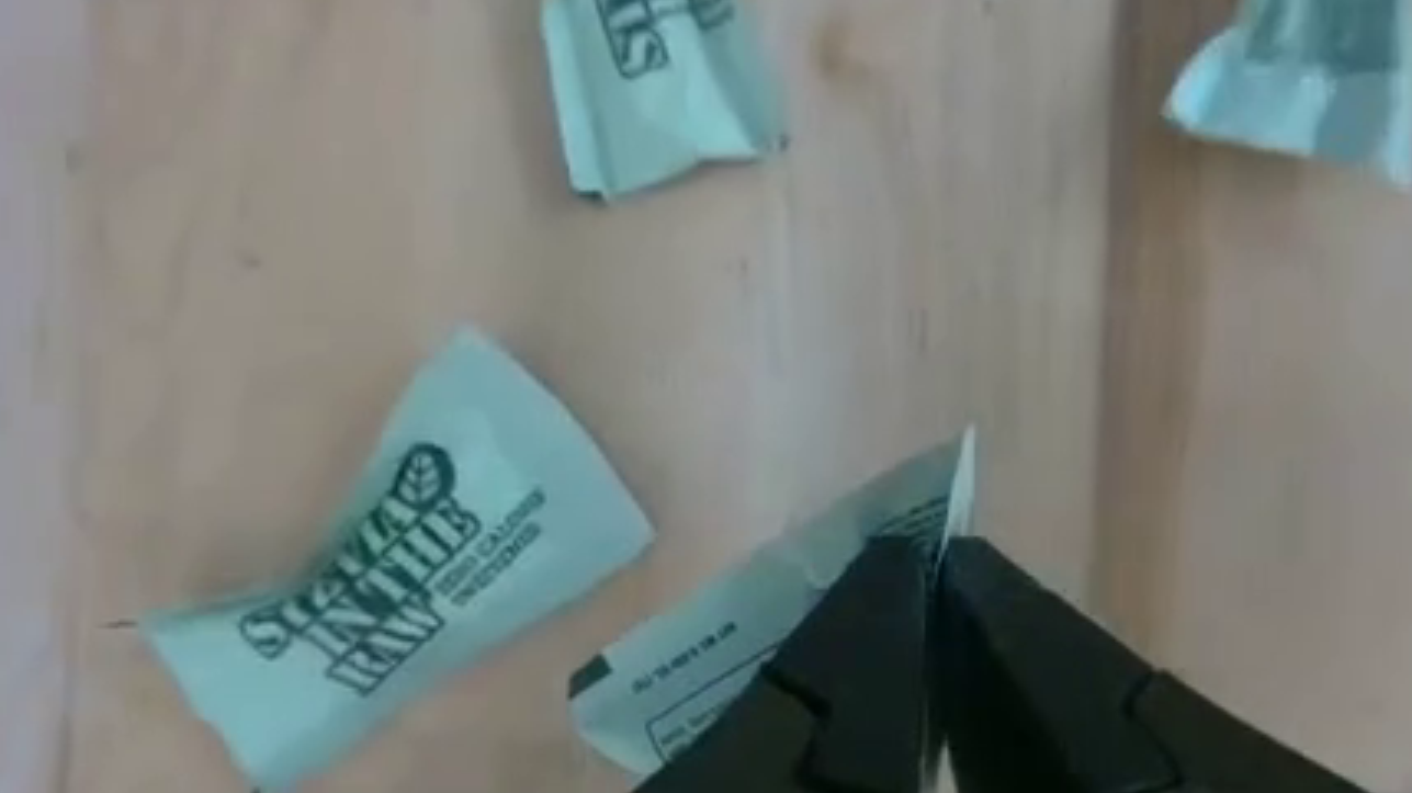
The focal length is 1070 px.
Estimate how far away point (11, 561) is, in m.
0.140
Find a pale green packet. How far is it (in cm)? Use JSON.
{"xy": [669, 106], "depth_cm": 13.1}
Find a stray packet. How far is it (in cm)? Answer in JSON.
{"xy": [495, 521], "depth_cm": 13.3}
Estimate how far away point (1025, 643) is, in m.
0.081
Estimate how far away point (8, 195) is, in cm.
14.0
